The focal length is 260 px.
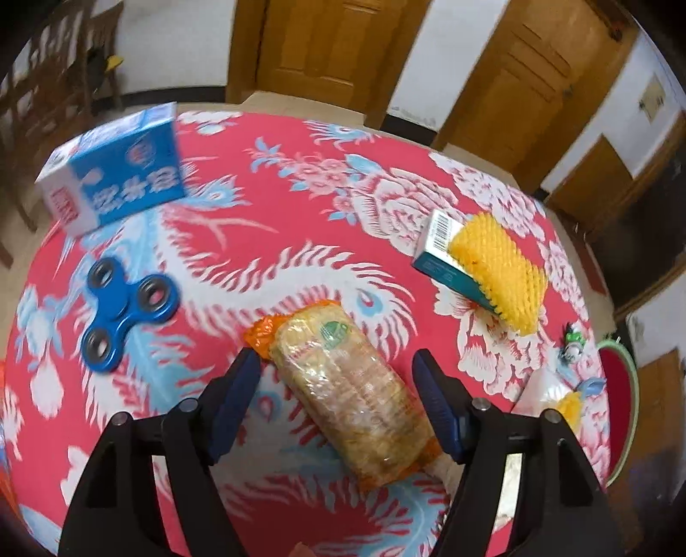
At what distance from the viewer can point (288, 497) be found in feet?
0.301

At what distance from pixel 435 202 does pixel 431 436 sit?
0.195 meters

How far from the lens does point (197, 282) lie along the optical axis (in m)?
0.134

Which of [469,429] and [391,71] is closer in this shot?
[469,429]

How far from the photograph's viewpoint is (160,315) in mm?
114

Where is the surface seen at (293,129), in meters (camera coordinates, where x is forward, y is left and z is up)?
(0.235, 0.048, 0.159)

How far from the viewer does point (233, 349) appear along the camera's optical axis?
0.401 feet

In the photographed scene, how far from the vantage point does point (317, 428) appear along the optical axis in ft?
0.369

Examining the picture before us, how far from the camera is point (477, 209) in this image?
0.241 metres

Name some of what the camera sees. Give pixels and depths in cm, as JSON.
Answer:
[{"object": "cracker packet", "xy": [349, 395], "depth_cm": 10.5}]

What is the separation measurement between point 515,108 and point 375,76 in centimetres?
102.9

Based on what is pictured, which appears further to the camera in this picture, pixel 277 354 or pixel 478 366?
pixel 478 366

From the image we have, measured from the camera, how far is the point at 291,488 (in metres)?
0.095

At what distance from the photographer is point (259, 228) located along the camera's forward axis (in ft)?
0.533

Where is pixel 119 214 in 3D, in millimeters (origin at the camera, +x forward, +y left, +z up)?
(136, 158, 50)

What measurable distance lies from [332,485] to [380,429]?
4.0cm

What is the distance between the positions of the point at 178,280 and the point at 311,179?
126 mm

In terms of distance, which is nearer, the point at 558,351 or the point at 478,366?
the point at 478,366
